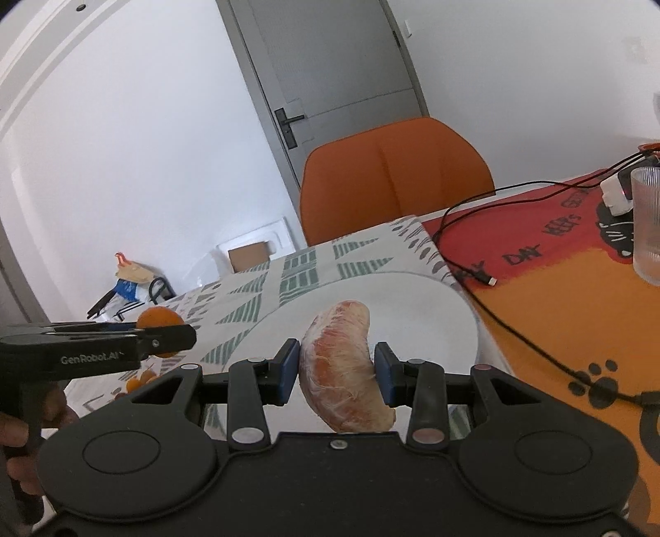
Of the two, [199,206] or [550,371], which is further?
[199,206]

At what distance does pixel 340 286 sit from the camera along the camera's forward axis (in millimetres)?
311

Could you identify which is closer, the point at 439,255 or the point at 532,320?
the point at 532,320

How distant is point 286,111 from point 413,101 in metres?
0.698

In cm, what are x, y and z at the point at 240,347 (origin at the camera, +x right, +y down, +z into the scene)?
(-9.1, 6.8, 26.7)

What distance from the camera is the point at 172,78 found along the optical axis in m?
1.333

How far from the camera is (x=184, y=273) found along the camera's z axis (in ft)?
6.064

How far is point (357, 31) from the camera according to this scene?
129.1cm

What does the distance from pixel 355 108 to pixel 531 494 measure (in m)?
1.724

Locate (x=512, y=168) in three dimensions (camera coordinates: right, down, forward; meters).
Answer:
(0.614, -0.373, 0.930)

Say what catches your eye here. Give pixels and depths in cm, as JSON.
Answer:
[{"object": "plate", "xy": [433, 306], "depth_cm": 24.1}]

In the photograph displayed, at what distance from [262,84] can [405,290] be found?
5.255 feet

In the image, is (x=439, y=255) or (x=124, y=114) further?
(x=124, y=114)

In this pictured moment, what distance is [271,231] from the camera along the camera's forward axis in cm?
174.3

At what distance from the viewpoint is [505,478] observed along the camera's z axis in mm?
39

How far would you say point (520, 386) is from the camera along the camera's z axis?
0.072 metres

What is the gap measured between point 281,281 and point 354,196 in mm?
366

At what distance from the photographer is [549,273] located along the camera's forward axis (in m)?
0.269
